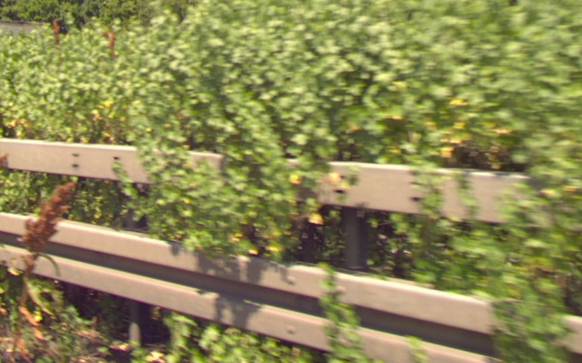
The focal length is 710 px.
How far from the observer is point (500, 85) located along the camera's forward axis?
2.78 m

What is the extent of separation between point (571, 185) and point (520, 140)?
1.06ft

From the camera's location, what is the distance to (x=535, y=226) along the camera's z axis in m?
2.57

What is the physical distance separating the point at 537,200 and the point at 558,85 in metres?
0.39

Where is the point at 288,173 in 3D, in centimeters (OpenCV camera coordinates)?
(-2, -3, 303)

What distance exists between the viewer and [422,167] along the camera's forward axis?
2850 millimetres

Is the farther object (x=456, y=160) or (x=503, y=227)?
(x=456, y=160)

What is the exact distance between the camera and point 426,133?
2958 millimetres

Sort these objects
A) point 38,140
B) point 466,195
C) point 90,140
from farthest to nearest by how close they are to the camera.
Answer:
point 38,140 > point 90,140 > point 466,195

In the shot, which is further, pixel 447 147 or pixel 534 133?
pixel 447 147

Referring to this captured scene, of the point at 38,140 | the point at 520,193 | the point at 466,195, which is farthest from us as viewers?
the point at 38,140

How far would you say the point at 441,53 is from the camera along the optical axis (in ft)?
9.26

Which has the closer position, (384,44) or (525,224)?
(525,224)

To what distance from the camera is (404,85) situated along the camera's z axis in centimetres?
302

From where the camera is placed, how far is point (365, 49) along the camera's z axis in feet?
10.1

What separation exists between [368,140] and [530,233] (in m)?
0.76

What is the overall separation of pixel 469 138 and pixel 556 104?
1.27ft

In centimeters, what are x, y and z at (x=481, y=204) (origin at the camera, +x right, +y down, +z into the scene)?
(65, 7, 268)

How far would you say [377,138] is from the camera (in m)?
3.08

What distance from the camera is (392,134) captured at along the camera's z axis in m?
3.02

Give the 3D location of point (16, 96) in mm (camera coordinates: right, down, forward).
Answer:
(-1761, -516, 4305)

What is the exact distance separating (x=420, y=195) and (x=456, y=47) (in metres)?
0.58

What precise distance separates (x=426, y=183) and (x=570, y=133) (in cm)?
54
